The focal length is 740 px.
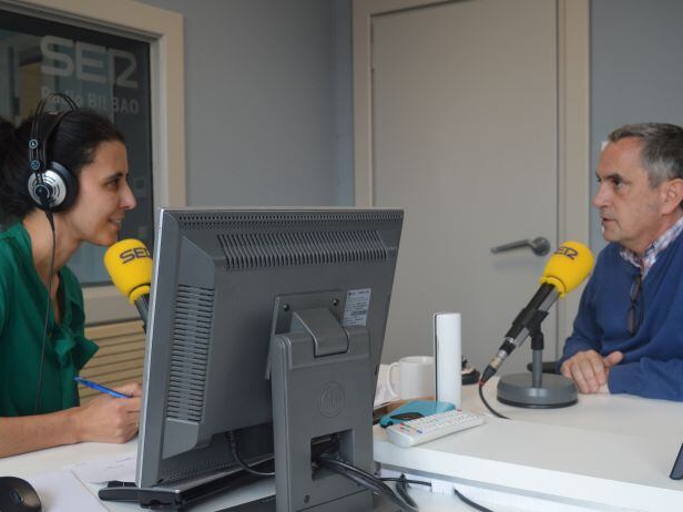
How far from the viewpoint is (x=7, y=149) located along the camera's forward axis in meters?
1.59

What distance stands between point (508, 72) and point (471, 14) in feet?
1.07

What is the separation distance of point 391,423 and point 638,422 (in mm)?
547

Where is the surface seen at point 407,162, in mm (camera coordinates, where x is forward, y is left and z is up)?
(3605, -321, 456)

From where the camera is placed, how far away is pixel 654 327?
1842 mm

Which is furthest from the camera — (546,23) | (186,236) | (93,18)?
(546,23)

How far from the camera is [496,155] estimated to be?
3355 millimetres

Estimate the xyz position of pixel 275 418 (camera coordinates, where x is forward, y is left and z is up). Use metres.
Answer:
(0.94, 0.08, -0.21)

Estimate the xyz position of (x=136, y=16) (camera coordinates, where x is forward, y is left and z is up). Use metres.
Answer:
(2.76, 0.76, 0.89)

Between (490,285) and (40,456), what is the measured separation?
243cm

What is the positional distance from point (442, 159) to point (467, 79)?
38 centimetres

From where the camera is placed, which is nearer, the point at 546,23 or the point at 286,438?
the point at 286,438

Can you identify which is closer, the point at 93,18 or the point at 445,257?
the point at 93,18

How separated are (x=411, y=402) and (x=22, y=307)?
2.56ft

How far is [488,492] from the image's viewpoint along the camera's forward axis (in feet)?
3.51

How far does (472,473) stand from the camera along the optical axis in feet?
3.50

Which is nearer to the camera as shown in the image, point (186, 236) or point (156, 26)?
point (186, 236)

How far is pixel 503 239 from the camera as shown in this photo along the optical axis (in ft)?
11.0

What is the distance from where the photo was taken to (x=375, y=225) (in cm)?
111

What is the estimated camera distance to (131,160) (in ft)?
9.57

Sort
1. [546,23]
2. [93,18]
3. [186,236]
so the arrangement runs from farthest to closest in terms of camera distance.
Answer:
[546,23]
[93,18]
[186,236]

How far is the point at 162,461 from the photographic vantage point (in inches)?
36.9

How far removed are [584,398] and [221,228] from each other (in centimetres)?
106
